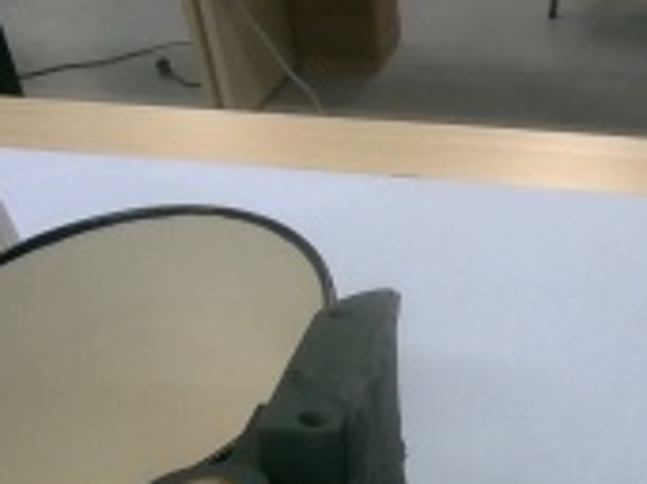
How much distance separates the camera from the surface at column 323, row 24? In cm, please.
212.4 cm.
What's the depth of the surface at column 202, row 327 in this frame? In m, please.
0.208 m.
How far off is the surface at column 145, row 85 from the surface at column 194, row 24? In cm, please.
45.4 cm.
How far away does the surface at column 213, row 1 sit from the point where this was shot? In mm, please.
1812 mm.
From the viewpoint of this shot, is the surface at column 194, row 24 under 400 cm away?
Yep.
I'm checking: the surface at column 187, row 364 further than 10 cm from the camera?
Yep.
